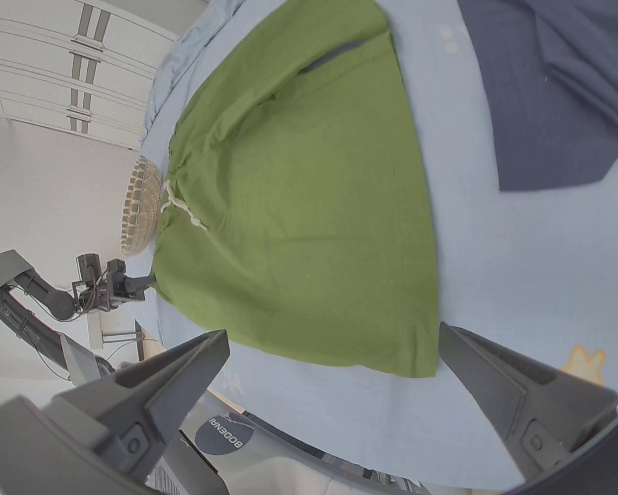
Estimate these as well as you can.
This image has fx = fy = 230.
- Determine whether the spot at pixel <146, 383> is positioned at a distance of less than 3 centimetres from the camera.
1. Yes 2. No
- 2. No
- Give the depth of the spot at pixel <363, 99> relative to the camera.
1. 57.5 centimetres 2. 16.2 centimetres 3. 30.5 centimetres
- 2. 16.2 centimetres
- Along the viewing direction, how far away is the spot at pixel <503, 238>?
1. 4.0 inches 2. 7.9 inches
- 1. 4.0 inches
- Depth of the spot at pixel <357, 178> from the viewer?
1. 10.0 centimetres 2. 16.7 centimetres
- 2. 16.7 centimetres
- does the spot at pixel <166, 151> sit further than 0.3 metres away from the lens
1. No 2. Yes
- 2. Yes
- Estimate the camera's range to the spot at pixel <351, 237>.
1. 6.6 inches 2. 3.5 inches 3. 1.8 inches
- 1. 6.6 inches
